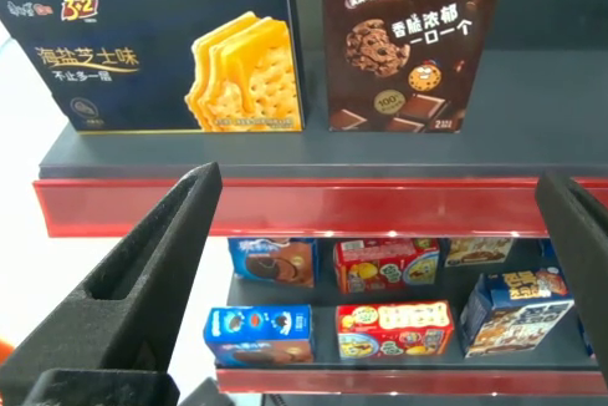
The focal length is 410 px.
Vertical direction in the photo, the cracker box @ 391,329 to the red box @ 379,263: up.
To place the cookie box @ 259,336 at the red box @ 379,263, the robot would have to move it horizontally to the right in the image.
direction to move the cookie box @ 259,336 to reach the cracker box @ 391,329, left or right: right
